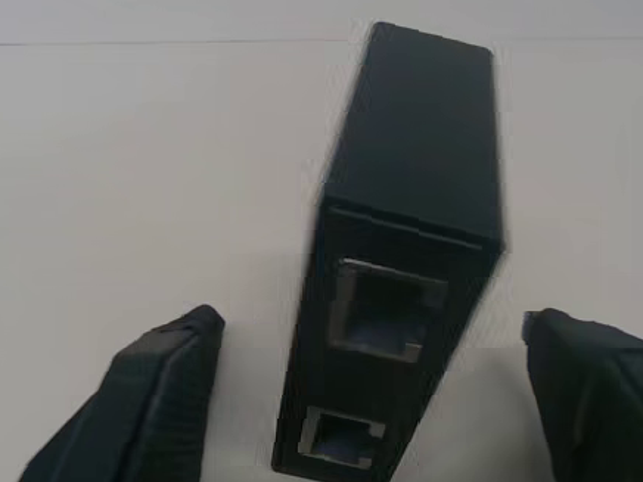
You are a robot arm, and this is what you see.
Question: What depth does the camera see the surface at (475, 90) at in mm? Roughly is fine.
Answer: 83mm

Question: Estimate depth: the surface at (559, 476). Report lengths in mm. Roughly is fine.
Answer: 81mm

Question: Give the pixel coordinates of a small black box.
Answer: (407, 242)

